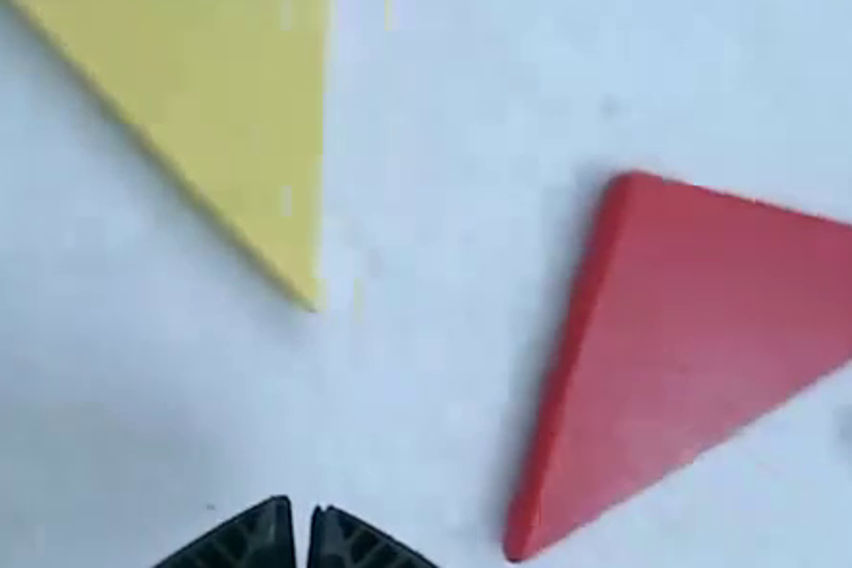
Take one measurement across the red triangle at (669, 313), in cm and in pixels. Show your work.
Actual size ≈ 4.8 cm
Opposite edges: (599, 199), (739, 428)
Size in the image = sqrt((739 - 599)^2 + (428 - 199)^2) = 268 px
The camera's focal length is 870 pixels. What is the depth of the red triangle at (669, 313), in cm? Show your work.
Distance = focal length * actual size / size in the image = 870 * 4.8 / 268 = 15.6 cm
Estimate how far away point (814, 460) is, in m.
0.166
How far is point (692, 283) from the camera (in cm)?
15.2
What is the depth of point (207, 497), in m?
0.155
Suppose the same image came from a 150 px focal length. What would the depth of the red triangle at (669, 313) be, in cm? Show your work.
Distance = focal length * actual size / size in the image = 150 * 4.8 / 268 = 2.7 cm
